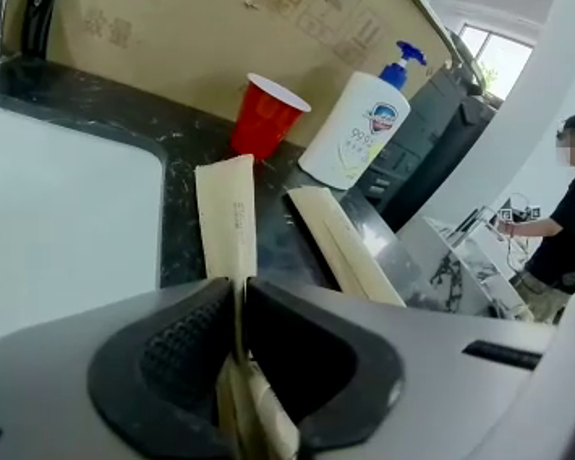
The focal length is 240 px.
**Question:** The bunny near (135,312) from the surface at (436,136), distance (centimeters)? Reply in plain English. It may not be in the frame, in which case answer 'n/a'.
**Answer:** n/a

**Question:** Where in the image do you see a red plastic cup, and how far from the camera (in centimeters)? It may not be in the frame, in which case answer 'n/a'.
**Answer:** (269,115), 22.1 cm

